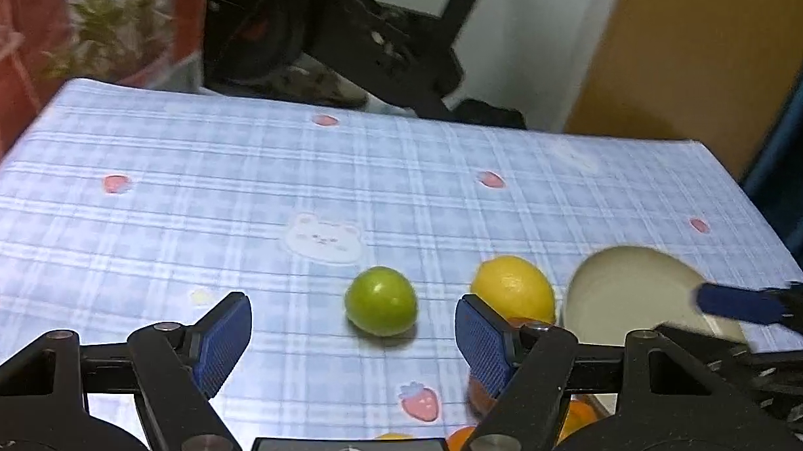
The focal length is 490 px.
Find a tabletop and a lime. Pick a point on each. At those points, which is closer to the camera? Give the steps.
Tabletop: pixel (229, 203), depth ≈ 39.8 cm
Lime: pixel (380, 301), depth ≈ 30.1 cm
Depths: 30.1 < 39.8
Closer to the camera: lime
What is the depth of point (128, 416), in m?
0.249
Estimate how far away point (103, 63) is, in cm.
89.3
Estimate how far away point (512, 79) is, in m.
1.314
